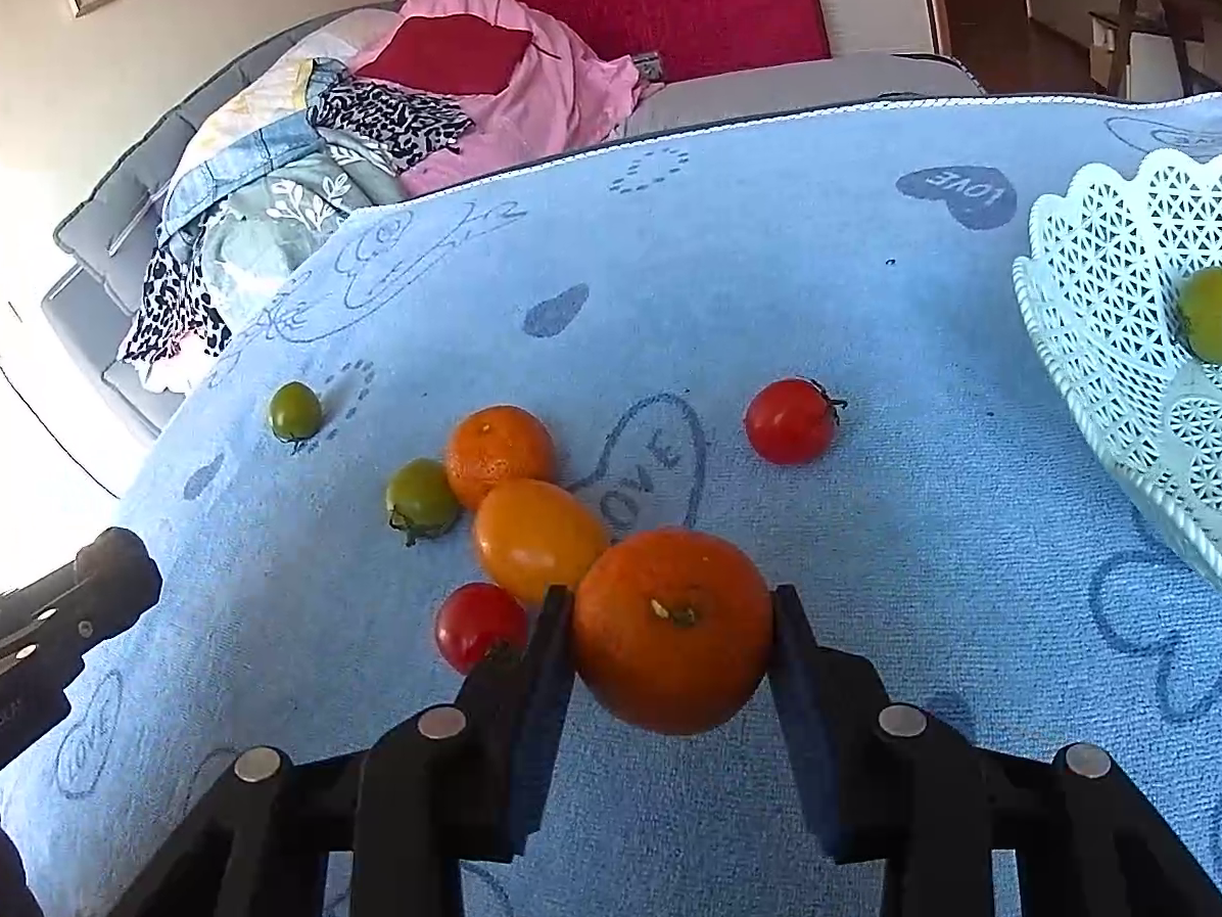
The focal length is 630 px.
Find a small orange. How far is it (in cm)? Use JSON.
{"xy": [500, 444], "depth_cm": 20.3}
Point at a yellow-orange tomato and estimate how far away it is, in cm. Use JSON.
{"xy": [539, 536], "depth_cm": 17.1}
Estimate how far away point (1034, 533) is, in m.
0.156
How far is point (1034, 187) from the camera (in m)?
0.265
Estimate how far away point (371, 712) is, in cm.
17.6
